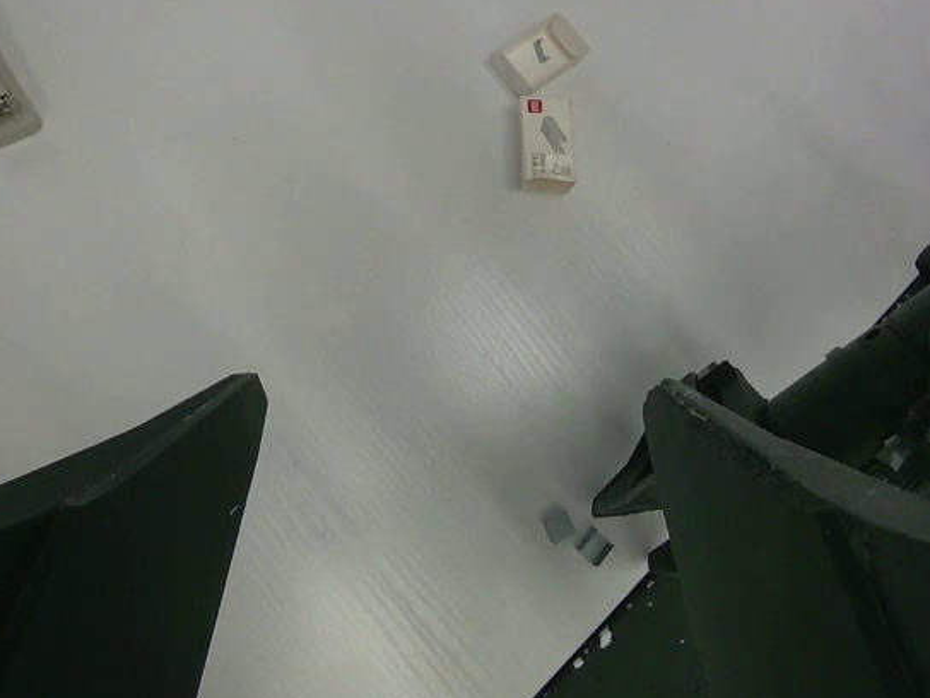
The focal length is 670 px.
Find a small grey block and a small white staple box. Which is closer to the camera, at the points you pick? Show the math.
Small grey block: pixel (558, 522), depth ≈ 34.1 cm
Small white staple box: pixel (546, 117), depth ≈ 37.9 cm
Comparison: 34.1 < 37.9
Closer to the camera: small grey block
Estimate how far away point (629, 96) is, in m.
0.415
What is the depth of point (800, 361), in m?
0.400
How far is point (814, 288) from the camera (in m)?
0.415
